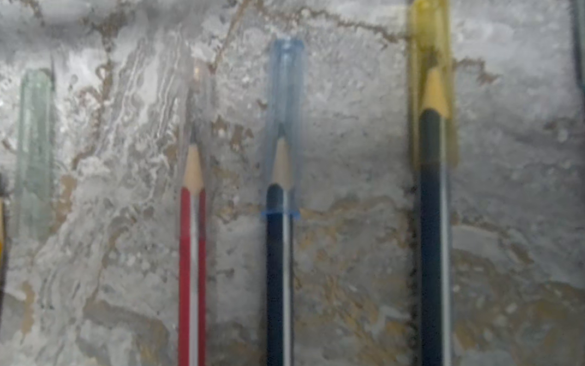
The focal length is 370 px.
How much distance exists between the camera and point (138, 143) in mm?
104

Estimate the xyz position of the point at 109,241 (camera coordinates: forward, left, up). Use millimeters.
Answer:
(96, 53, -15)

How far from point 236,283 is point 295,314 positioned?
1.8 cm

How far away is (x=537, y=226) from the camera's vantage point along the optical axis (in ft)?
0.385

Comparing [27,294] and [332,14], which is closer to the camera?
[27,294]

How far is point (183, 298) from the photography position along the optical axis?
9.5 cm

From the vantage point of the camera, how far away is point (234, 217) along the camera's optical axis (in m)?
0.104

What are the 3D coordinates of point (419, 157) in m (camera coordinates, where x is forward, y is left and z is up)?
(0.112, -0.031, 0.006)

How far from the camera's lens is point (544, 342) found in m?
0.110

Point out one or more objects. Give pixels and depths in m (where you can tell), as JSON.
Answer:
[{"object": "faint clear protective cover", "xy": [199, 84]}, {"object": "yellow cover", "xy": [432, 44], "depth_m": 0.121}, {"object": "red pencil", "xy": [190, 272], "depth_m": 0.097}, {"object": "blue cover", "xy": [284, 89], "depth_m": 0.115}]

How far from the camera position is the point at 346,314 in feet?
0.340

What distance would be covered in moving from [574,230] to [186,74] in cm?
11.2

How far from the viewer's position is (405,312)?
0.349 feet

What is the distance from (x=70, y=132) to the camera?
3.99 inches

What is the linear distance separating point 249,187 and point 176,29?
0.171 feet

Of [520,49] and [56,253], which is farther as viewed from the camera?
[520,49]

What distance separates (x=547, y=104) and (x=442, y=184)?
4.0cm
